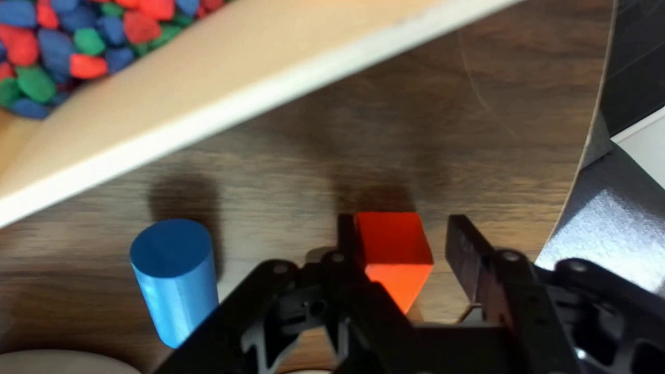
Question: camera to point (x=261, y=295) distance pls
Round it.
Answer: around 10 cm

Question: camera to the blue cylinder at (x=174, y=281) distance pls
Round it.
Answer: around 14 cm

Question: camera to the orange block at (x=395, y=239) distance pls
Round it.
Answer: around 16 cm

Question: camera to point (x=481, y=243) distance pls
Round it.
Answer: around 14 cm

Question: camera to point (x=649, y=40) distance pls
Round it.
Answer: around 130 cm

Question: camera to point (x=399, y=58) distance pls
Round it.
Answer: around 12 cm

